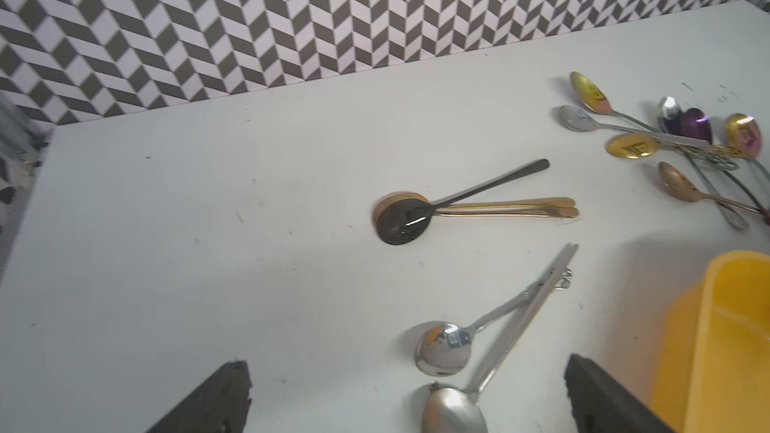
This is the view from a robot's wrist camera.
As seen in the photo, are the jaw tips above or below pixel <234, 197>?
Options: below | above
below

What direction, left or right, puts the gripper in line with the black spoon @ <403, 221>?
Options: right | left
right

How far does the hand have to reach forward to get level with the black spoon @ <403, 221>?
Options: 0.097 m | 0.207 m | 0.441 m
0.207 m

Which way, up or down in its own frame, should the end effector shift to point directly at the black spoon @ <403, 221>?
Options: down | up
down

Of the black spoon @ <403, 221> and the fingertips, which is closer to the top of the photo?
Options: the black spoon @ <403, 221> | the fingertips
the black spoon @ <403, 221>

